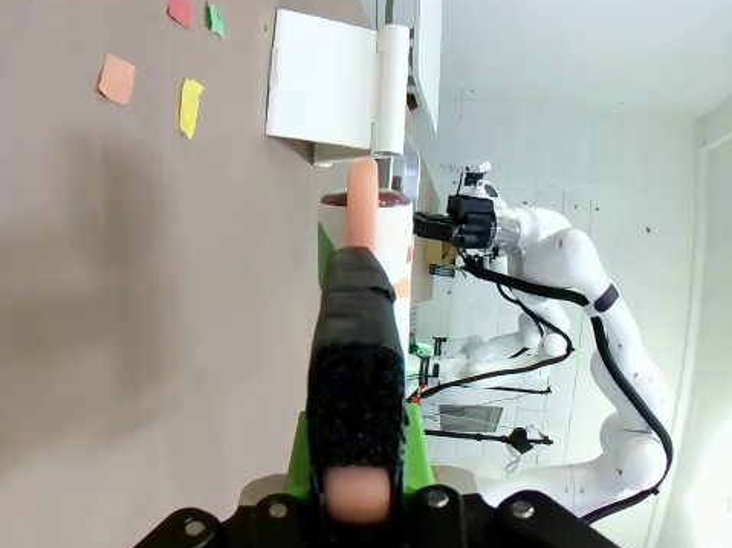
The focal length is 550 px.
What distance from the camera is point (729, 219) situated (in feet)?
10.563

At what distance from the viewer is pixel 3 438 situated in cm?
16.6

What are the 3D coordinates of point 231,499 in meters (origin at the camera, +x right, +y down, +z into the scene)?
(-0.097, 0.165, 0.371)

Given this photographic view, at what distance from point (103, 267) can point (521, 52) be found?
11.565ft

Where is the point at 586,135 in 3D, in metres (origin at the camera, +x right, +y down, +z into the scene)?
(1.756, -1.117, 4.091)

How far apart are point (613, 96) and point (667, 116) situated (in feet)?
1.947

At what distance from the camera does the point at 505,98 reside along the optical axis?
422.0 centimetres

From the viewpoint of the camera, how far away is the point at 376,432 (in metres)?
0.099

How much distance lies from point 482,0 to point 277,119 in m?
2.838

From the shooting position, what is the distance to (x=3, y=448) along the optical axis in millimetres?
166

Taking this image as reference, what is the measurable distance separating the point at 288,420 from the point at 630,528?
453.2cm

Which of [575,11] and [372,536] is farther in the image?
[575,11]

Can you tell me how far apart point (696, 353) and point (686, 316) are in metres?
0.328

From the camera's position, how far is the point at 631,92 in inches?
134.64

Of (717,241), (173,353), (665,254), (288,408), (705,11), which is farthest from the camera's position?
(665,254)

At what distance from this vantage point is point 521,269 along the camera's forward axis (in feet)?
2.984

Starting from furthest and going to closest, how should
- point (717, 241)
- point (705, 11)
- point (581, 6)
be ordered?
point (717, 241) > point (581, 6) > point (705, 11)

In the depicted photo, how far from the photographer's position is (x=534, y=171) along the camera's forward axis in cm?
425.2

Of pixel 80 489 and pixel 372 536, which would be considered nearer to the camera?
pixel 372 536

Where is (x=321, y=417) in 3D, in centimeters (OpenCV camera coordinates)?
(-0.8, 2.6, 9.9)

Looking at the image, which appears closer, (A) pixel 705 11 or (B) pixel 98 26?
(B) pixel 98 26

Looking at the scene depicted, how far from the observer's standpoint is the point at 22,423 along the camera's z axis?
0.578 ft

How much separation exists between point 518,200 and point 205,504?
4251 mm
